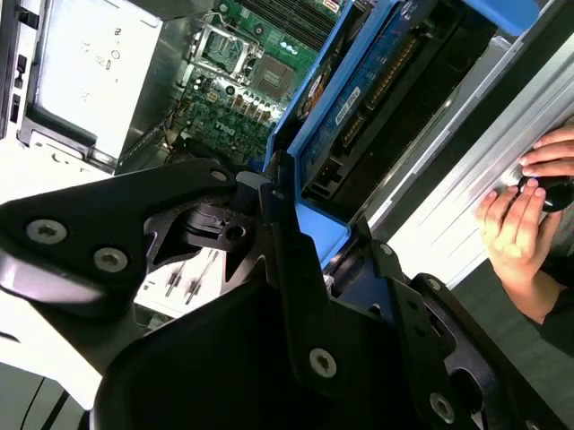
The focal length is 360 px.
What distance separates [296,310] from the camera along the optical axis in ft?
0.245

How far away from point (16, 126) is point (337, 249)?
1.018 feet

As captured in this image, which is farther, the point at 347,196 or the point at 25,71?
the point at 25,71

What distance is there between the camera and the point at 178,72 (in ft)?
1.269

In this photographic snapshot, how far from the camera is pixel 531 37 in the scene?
249 millimetres

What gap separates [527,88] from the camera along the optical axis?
1.412 feet

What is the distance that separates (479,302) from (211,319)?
1.899m

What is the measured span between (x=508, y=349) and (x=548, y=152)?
1802 mm

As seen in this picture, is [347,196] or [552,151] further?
[552,151]

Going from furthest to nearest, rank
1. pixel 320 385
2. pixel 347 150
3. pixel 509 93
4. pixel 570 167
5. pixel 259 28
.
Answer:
pixel 570 167 → pixel 259 28 → pixel 509 93 → pixel 347 150 → pixel 320 385

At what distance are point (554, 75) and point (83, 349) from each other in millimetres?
541

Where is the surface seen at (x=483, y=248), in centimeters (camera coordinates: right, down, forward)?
(31.2, 5.6, 55.5)

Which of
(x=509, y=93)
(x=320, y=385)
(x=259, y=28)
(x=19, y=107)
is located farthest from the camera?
(x=259, y=28)

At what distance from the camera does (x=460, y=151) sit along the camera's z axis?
0.291 meters

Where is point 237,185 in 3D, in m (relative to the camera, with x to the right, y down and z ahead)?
(-0.016, -0.009, 0.114)

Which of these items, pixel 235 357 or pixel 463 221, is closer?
pixel 235 357

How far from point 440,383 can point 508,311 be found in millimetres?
1957

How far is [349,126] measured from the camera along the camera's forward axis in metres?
0.131

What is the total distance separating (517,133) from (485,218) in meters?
0.119

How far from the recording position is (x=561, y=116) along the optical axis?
445 millimetres

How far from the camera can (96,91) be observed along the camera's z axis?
0.958ft

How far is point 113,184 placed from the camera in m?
0.085

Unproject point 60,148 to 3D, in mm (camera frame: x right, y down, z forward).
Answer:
(-196, -57, 306)
